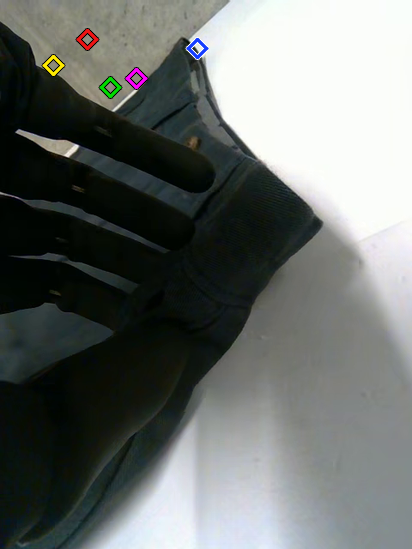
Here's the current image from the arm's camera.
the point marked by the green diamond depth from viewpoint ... 586 mm
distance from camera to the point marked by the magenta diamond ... 576 mm
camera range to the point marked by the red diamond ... 533 mm
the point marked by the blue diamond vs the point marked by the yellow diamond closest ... the point marked by the blue diamond
